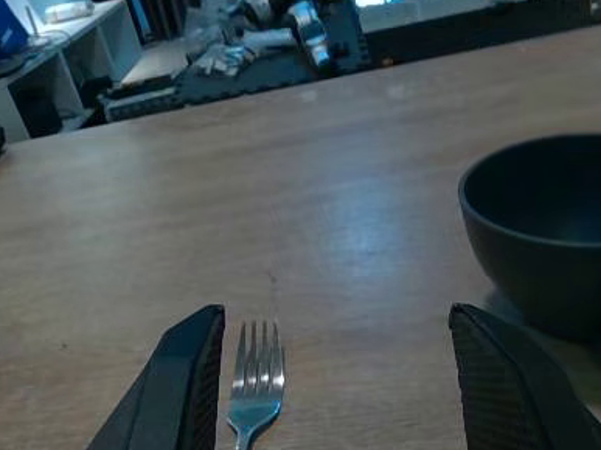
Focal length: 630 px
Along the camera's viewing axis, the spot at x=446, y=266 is 0.351 metres out.
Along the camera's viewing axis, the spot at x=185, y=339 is 0.092 metres out.
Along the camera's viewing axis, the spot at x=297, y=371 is 0.300 metres out.
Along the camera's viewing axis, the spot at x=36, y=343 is 0.367 metres out.
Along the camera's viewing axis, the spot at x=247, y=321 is 0.340 metres out.
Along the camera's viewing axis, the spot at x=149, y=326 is 0.359 metres out.
